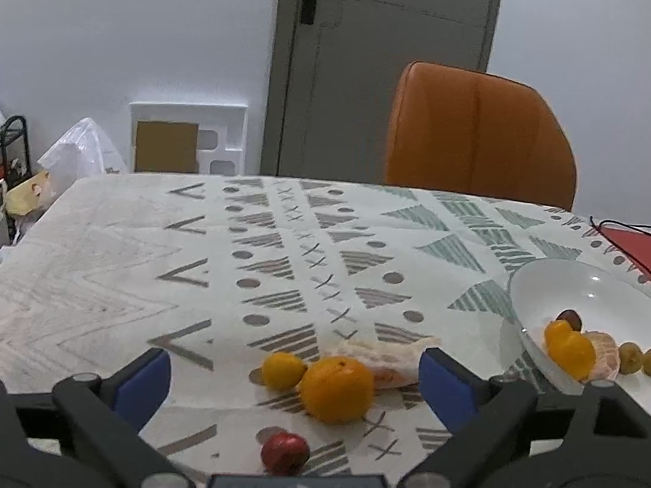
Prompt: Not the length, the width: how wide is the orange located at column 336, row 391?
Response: 0.043 metres

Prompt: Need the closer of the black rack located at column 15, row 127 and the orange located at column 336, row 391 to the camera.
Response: The orange

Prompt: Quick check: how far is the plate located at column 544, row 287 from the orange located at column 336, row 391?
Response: 0.242 metres

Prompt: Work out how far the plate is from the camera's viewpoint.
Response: 0.364 metres

